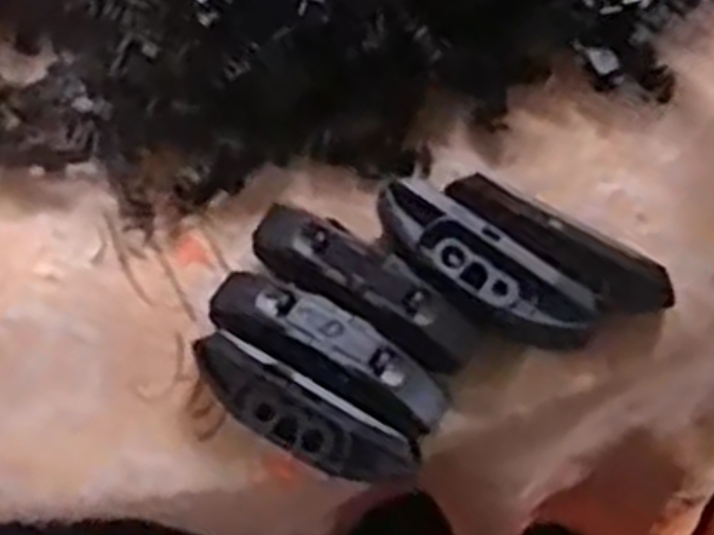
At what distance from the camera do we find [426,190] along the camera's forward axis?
1.089ft

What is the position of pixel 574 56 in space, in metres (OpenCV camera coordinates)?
(0.069, -0.067, 0.365)

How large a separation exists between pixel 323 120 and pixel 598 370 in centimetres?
11.1

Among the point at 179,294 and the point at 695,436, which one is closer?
the point at 179,294

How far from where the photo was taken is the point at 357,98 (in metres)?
0.352

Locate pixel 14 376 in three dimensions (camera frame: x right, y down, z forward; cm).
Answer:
(-9.8, 3.1, 33.8)

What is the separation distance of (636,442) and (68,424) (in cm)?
23.4

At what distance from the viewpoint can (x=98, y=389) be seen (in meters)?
0.337

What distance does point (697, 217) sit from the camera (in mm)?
349

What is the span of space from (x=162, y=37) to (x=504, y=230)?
116 mm

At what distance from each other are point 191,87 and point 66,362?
8.8 centimetres

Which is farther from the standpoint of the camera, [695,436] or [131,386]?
[695,436]

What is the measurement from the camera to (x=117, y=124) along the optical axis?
0.352 m

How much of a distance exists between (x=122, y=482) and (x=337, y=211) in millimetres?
101

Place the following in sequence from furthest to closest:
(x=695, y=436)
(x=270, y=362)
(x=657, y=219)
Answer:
(x=695, y=436) > (x=657, y=219) > (x=270, y=362)

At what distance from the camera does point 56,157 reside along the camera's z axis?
0.352m

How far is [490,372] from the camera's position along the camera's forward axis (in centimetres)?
33.2

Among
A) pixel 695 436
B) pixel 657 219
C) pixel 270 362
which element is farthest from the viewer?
pixel 695 436

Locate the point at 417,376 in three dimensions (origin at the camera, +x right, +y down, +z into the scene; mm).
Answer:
(17, 31, 330)

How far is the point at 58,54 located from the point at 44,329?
3.37 inches

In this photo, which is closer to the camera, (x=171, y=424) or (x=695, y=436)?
(x=171, y=424)

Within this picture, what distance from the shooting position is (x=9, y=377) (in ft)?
1.109

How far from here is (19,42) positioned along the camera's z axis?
14.53 inches
